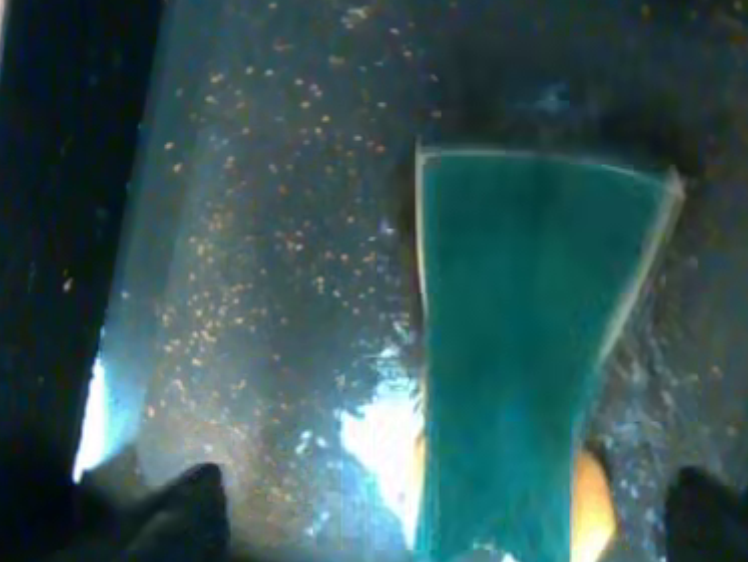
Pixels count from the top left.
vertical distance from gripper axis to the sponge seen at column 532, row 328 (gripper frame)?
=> To line the gripper up with the sponge seen at column 532, row 328 in its own frame, it must move 0.005 meters up.
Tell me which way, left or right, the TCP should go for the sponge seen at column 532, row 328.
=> In the photo, the sponge seen at column 532, row 328 is found to the right of the gripper.
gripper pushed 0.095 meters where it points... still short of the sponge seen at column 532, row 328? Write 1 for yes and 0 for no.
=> 0
